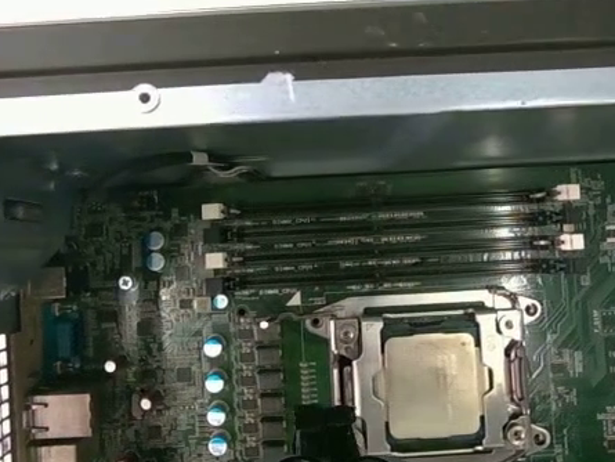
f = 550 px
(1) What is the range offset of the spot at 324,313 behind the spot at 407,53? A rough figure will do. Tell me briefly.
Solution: Around 15 cm deeper.
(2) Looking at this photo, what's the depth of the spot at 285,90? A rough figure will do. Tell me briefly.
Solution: Approximately 9 cm.
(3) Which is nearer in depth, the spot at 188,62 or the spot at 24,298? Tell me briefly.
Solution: The closer one is the spot at 188,62.
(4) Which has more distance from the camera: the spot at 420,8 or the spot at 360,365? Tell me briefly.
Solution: Probably the spot at 360,365.
